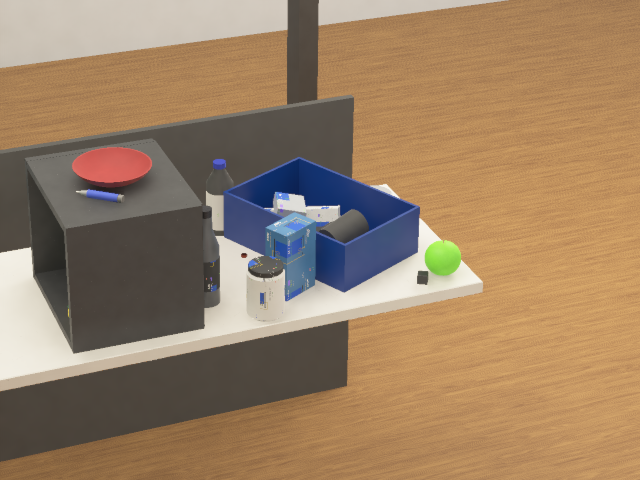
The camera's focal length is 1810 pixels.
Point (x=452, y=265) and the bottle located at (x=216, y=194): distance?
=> 0.58 m
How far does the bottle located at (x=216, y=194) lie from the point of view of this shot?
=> 4.22 m
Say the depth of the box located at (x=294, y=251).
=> 3.97 m
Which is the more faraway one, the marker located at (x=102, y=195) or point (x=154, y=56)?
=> Point (x=154, y=56)
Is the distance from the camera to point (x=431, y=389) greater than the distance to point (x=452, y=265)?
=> Yes
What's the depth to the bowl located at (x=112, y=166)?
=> 3.90 m
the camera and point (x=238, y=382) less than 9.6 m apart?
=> Yes
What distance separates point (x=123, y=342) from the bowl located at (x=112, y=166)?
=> 0.38 m
